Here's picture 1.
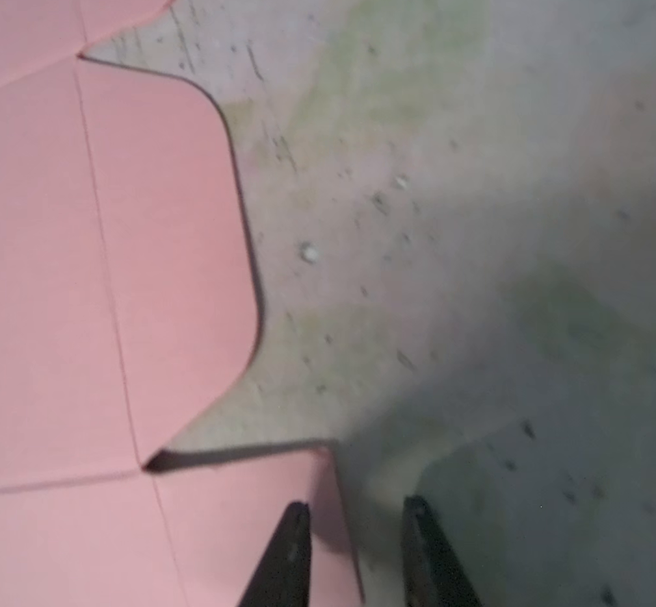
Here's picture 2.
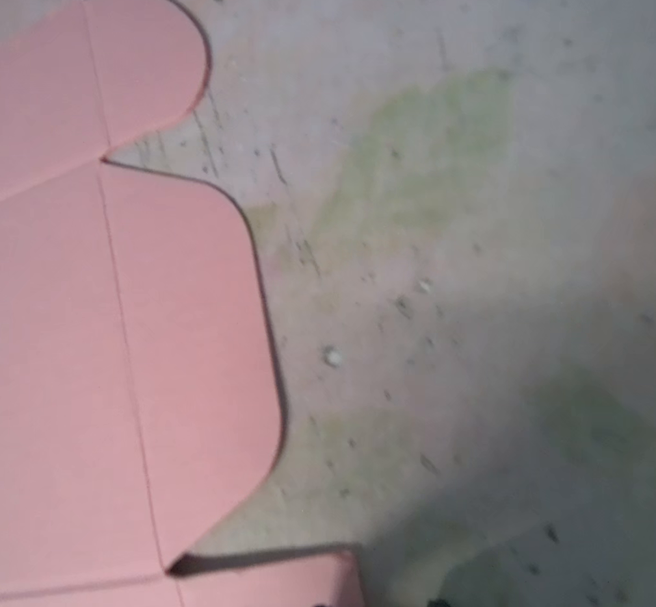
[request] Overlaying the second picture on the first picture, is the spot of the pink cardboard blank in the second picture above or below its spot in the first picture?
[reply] below
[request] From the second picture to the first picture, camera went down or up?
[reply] down
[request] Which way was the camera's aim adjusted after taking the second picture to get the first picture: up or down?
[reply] down
